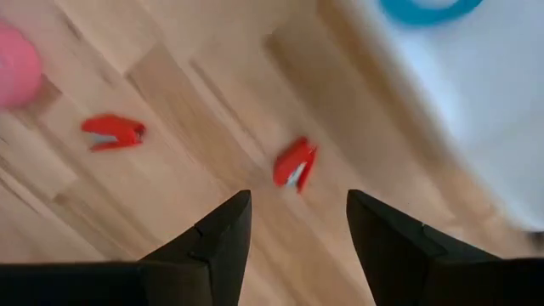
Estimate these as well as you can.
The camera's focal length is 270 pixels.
What's the straight-line gap from fingertip to the blue tape roll @ x=414, y=15 (cm)?
Answer:
15.1 cm
Along the approach axis, how far is the pink tape roll @ x=19, y=59 ahead of the jaws (cm)?
Answer:
9.2 cm
For alignment with the pink tape roll @ x=19, y=59, would you move the gripper left or right?
Answer:
Left
